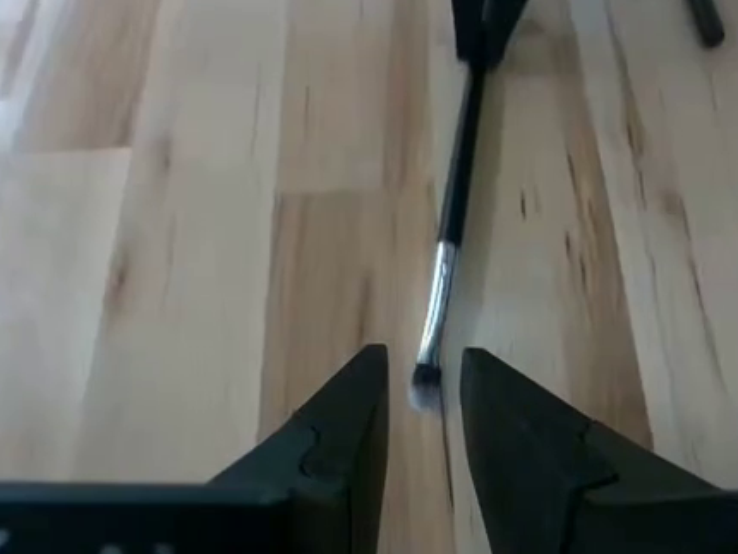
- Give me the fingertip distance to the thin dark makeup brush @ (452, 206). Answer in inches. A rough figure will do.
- About 2 inches.
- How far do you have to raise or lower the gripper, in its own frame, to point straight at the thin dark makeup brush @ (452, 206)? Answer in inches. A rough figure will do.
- Up: 1 inch.
